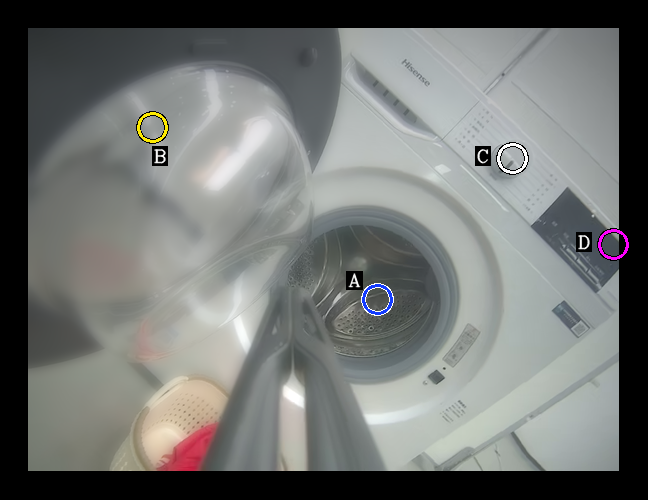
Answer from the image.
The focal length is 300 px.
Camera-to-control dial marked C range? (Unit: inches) 17.6
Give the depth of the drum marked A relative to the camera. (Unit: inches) 33.3
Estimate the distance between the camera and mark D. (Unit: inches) 17.5
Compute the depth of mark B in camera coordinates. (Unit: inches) 6.0
